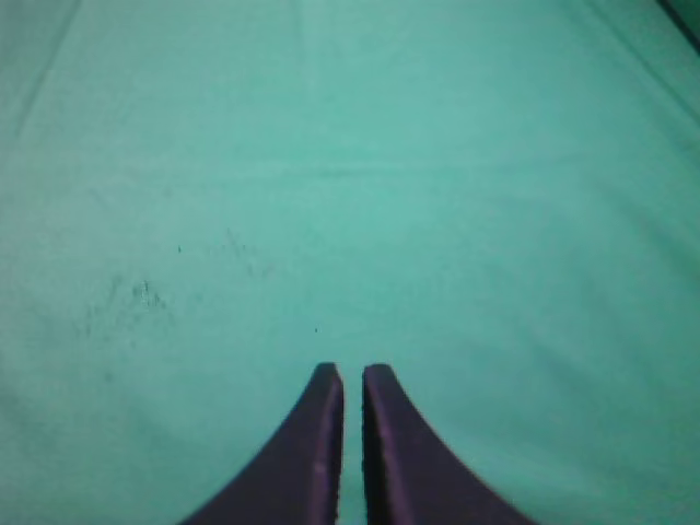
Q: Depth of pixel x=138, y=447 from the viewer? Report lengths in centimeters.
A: approx. 28.3 cm
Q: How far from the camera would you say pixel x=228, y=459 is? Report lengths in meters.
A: approx. 0.277 m
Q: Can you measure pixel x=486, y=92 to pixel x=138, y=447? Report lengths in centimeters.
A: approx. 35.1 cm
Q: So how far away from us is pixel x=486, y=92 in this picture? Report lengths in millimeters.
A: approx. 435 mm
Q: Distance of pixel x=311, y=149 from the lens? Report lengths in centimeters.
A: approx. 41.0 cm
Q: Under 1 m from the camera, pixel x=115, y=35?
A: yes
